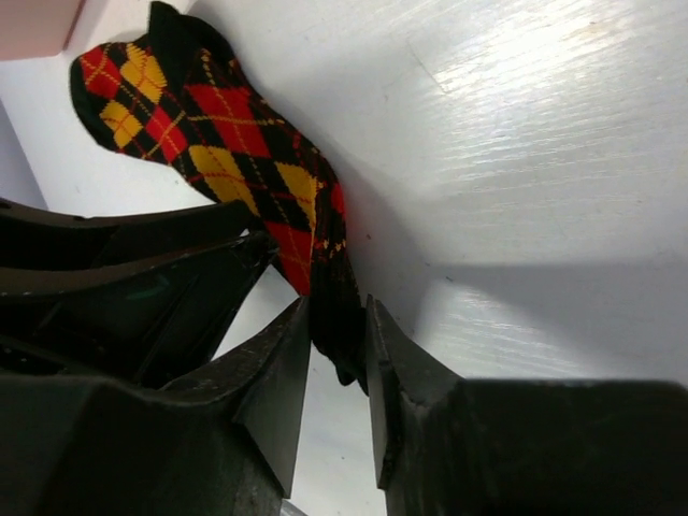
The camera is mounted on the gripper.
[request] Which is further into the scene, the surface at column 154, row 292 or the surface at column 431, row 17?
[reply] The surface at column 154, row 292 is more distant.
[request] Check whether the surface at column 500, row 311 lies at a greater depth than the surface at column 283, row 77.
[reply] no
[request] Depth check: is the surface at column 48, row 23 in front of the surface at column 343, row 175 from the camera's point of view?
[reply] no
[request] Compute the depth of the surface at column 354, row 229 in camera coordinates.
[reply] Maybe 18.4 cm.
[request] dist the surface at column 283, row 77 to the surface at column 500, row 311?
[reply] My estimate is 13.0 cm.
